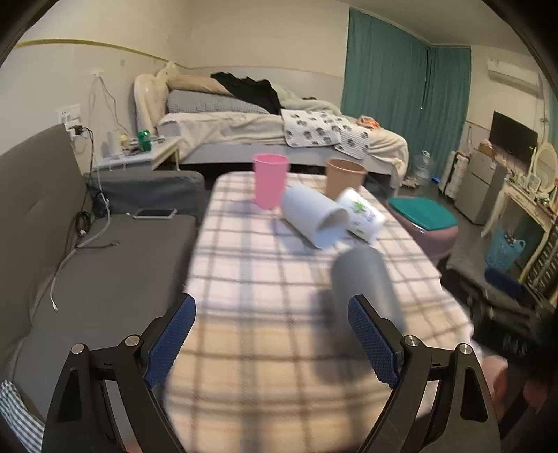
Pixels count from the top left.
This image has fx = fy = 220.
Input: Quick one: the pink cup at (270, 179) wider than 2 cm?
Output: Yes.
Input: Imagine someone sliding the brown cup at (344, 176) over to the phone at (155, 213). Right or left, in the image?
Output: Left.
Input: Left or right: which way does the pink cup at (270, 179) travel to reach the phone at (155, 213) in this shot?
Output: Left.
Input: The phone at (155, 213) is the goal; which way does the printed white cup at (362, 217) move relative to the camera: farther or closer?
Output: Farther.
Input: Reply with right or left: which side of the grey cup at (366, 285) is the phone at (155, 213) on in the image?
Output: Left.
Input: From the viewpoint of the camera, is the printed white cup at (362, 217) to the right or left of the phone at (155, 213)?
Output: Right.
